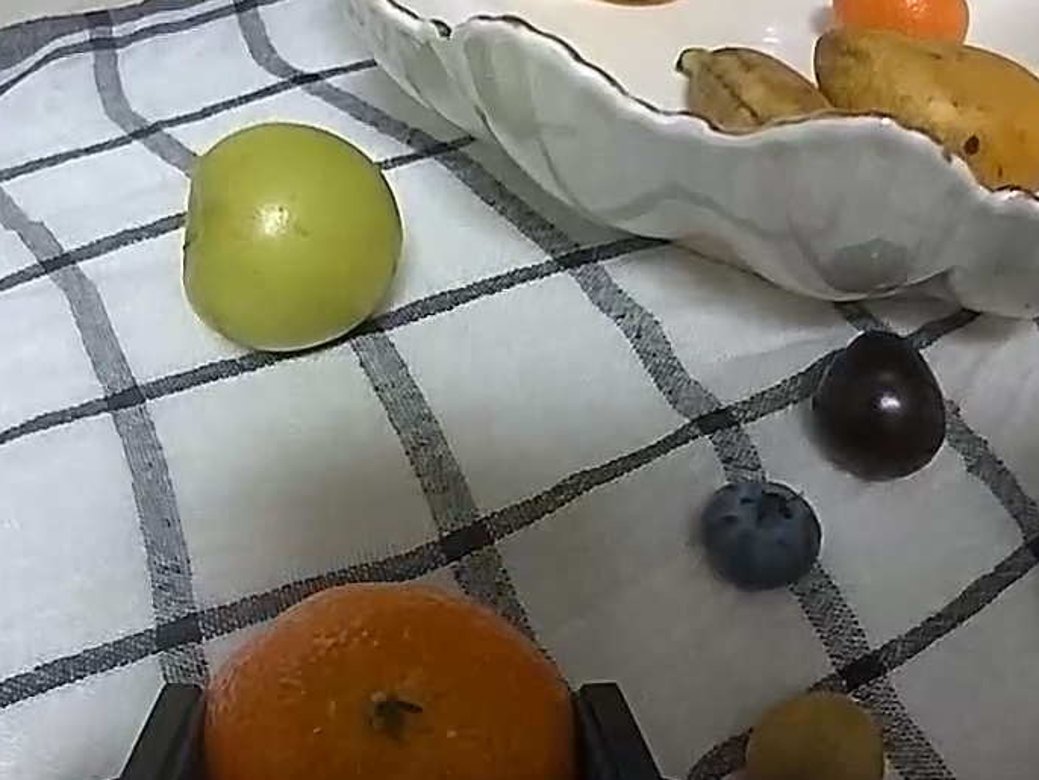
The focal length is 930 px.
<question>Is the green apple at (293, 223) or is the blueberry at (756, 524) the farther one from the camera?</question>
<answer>the green apple</answer>
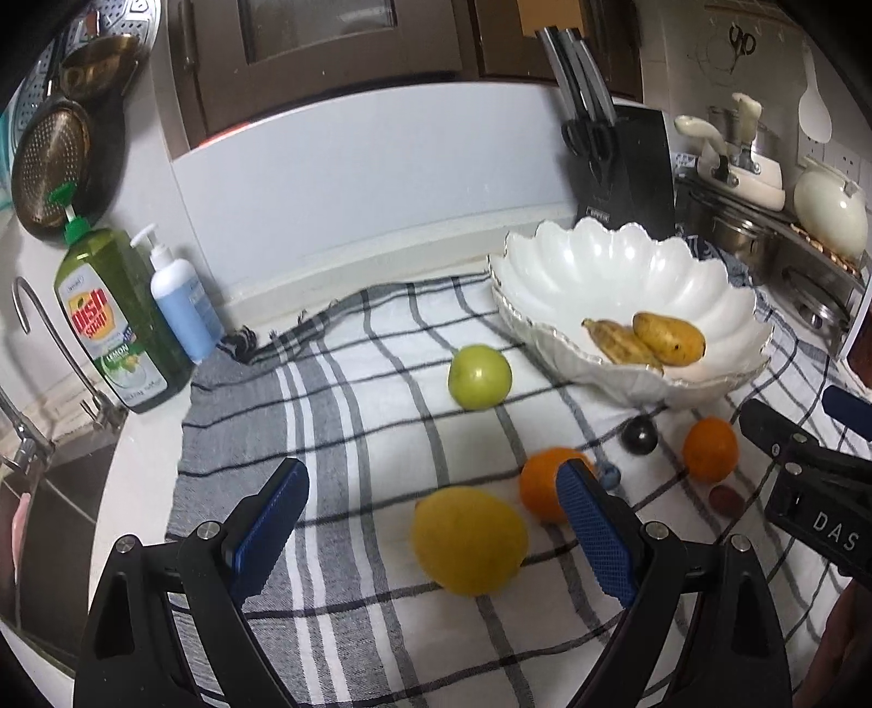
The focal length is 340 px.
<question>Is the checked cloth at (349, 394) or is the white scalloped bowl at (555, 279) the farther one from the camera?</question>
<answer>the white scalloped bowl</answer>
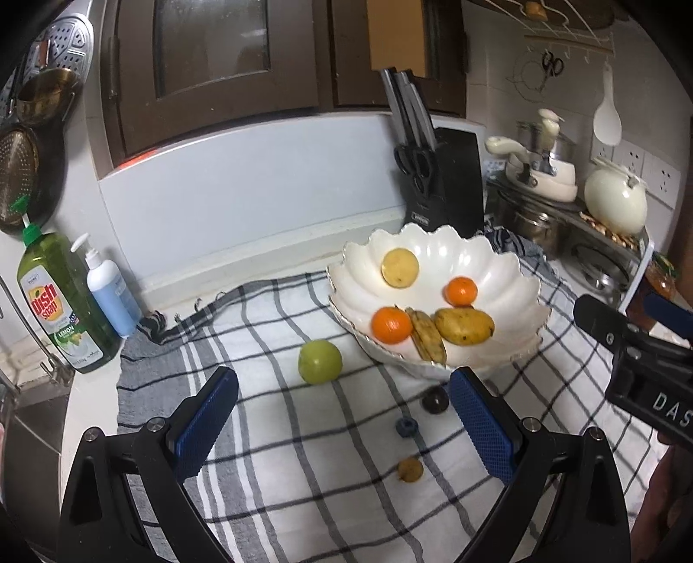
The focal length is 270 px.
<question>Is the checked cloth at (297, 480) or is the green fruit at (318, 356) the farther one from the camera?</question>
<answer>the green fruit</answer>
